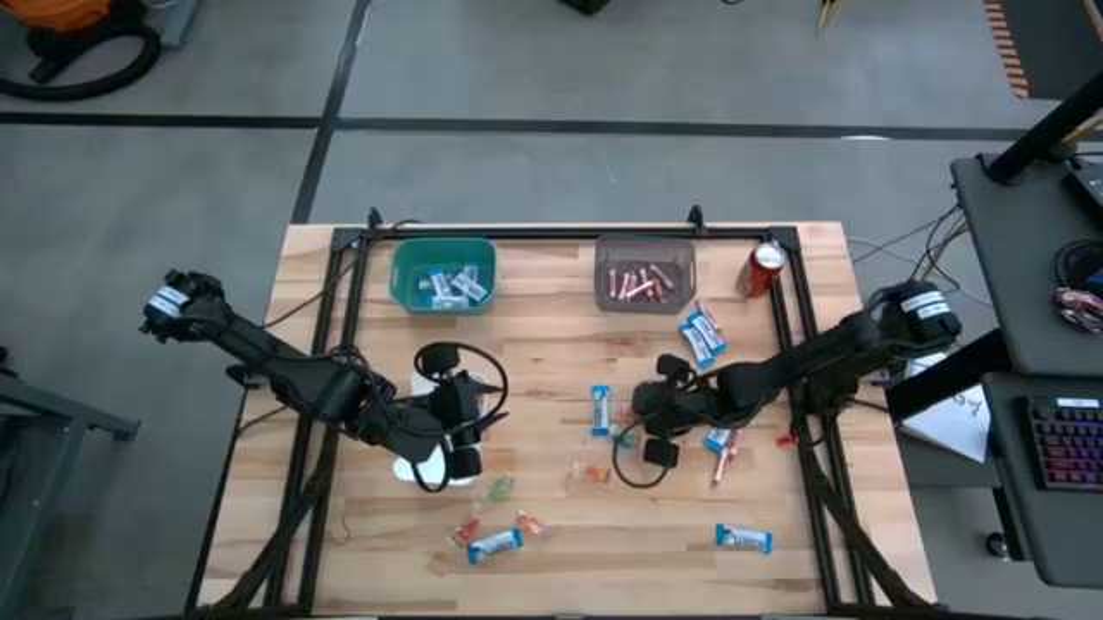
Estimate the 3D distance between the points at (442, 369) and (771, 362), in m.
0.45
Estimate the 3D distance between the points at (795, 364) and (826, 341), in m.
0.05
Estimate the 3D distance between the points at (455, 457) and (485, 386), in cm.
11.0
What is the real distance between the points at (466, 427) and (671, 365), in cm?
37.6
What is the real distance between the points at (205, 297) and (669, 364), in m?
0.68
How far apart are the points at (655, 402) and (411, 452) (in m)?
0.36
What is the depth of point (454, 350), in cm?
76.6
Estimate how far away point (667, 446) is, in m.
0.89
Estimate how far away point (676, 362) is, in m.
0.94
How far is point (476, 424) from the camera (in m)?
0.75
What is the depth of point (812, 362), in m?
0.72
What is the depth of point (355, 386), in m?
0.67
